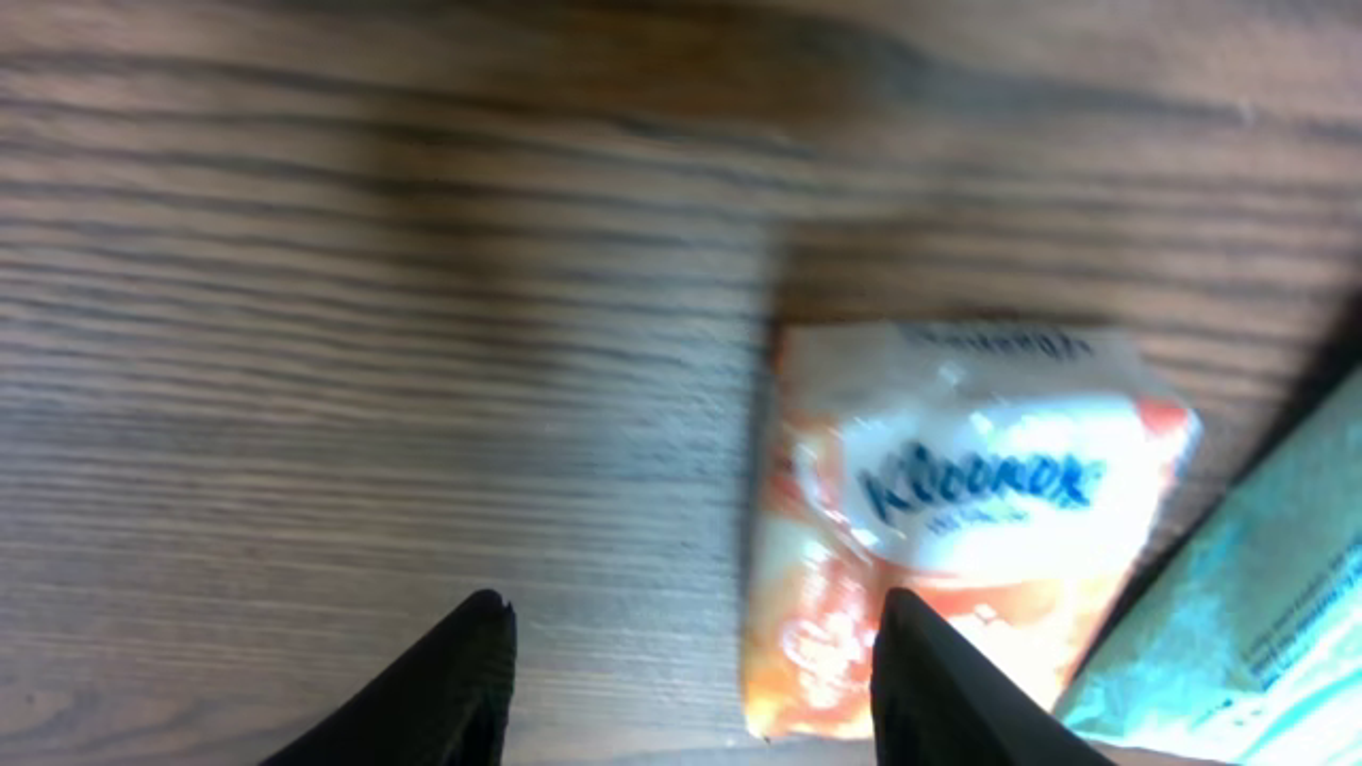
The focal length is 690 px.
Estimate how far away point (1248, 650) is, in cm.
11.2
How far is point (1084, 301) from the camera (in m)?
0.10
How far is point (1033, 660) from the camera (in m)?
0.10
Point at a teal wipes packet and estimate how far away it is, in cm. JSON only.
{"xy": [1222, 673], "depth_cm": 11.6}
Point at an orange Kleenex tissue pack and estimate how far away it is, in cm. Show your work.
Pixel: (975, 445)
Edge pixels: (755, 525), (1148, 535)
Apparent size = sqrt((1148 - 755)^2 + (535 - 525)^2) = 393 px
Actual size: about 5.3 cm
Distance = focal length * actual size / apparent size = 690 * 5.3 / 393 = 9.3 cm
